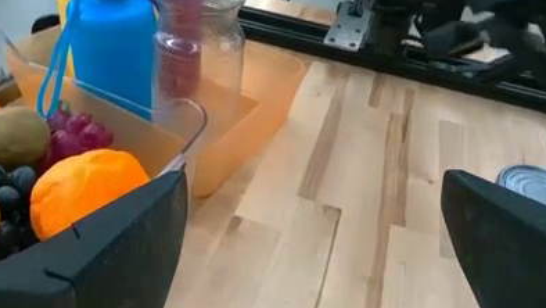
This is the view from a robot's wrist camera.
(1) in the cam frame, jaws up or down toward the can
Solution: Down.
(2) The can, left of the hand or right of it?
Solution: Right.
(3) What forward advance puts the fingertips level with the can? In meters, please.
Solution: 0.264 m.
